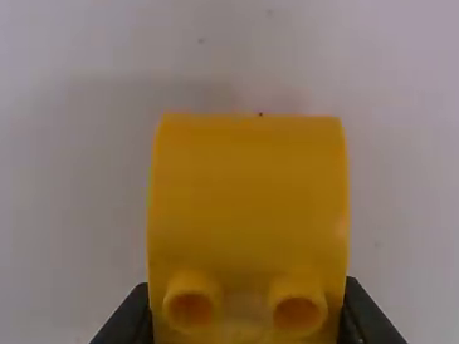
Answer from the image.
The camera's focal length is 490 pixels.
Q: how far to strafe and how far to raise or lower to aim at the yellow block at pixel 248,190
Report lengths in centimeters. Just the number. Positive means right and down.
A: 0.0, -3.0
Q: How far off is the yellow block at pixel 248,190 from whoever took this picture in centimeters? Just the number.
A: 7.8
